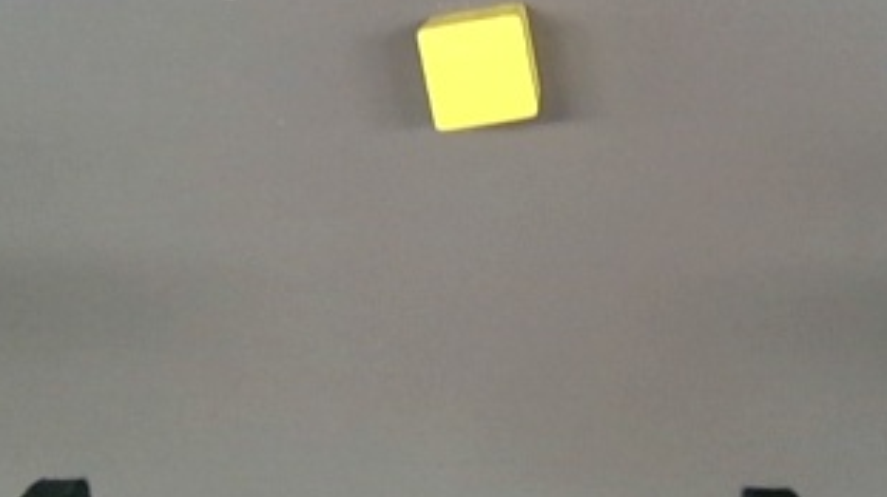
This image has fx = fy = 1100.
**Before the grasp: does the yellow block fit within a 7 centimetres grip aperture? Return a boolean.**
True

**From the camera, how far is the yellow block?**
51.7 centimetres

